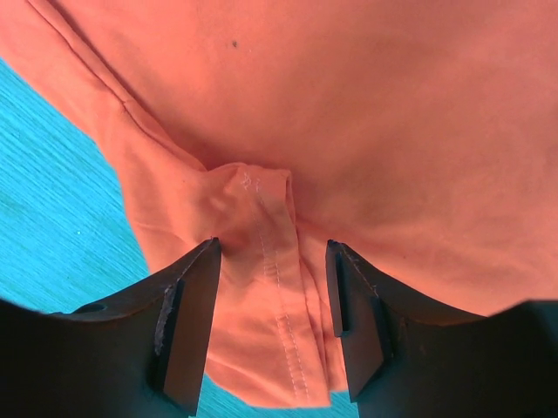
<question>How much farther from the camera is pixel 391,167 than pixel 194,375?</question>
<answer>Behind pixel 194,375, at a greater camera distance, sits pixel 391,167, by 42 mm.</answer>
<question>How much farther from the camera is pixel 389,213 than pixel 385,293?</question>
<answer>Behind pixel 385,293, at a greater camera distance, sits pixel 389,213, by 73 mm.</answer>
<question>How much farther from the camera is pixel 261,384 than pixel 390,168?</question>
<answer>Behind pixel 390,168, at a greater camera distance, sits pixel 261,384, by 48 mm.</answer>
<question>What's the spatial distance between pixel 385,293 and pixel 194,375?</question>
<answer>The distance separating pixel 385,293 and pixel 194,375 is roughly 65 mm.</answer>
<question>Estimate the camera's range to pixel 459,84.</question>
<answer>The distance between the lens and pixel 459,84 is 129 mm.</answer>
